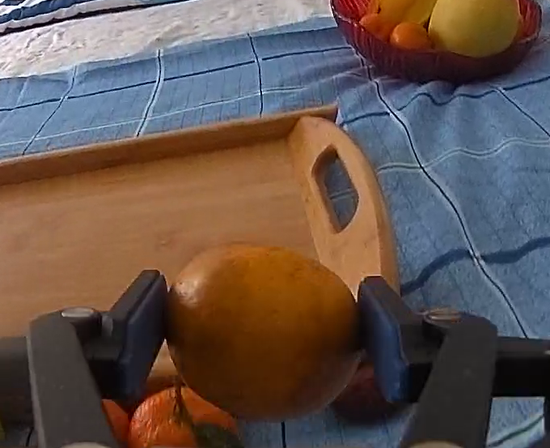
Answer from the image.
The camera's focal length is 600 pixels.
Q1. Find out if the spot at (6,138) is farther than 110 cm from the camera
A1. no

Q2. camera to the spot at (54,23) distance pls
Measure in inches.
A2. Roughly 45.8 in from the viewpoint.

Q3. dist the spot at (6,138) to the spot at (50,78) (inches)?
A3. That's roughly 6.6 in.

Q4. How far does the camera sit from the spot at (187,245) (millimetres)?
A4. 341 mm from the camera.

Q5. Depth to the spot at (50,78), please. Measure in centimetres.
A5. That's 69.3 cm.

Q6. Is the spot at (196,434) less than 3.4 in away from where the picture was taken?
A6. no

